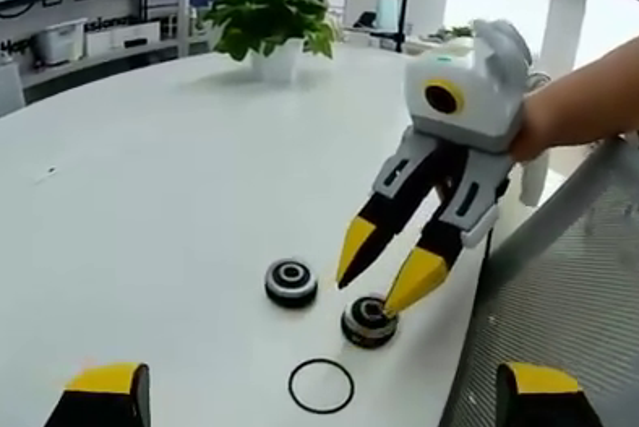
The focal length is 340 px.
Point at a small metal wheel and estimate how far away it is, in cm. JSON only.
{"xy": [291, 286], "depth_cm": 26.5}
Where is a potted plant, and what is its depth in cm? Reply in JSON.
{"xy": [273, 20], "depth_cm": 75.5}
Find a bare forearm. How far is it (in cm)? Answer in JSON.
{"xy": [600, 107], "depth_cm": 23.3}
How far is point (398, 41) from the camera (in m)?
2.009
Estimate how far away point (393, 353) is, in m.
0.242
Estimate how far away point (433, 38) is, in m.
3.891
